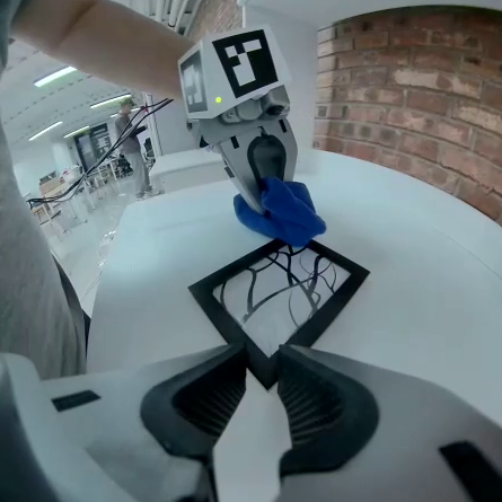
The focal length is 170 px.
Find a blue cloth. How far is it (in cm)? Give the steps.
Position in the image: (291, 218)
Endpoints: (264, 188), (293, 244)
Size in the image = √((293 - 264)² + (244 - 188)²) = 63 px
Real size ≈ 6.9 cm
Depth = focal length × real size / size in the image = 170 × 6.9 / 63 = 18.6 cm
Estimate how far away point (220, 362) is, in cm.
7.6
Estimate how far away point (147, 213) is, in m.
0.303
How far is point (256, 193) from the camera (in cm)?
18.9
